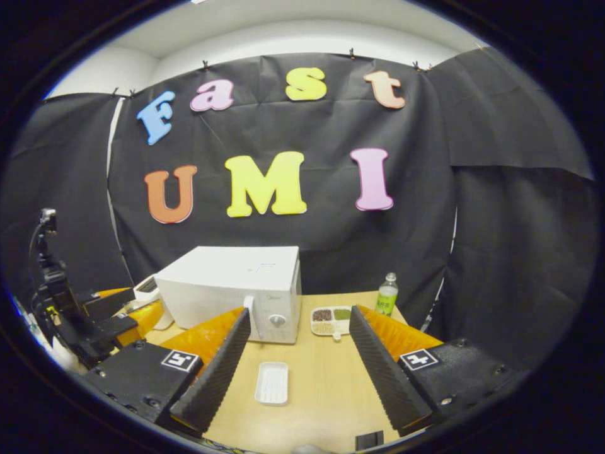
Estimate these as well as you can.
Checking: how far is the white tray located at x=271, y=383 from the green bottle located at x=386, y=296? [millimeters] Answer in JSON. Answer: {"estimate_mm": 437}
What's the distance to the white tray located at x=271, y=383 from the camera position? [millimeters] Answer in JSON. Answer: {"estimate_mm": 342}
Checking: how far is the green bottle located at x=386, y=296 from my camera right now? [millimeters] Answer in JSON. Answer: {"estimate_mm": 554}
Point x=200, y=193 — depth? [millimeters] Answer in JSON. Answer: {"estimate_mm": 848}
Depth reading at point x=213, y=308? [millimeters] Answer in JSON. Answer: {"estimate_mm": 482}
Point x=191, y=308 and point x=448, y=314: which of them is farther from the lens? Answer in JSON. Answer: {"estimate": "point x=448, y=314"}
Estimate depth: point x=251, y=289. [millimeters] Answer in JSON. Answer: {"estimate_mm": 457}
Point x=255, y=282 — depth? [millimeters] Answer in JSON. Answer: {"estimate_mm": 480}
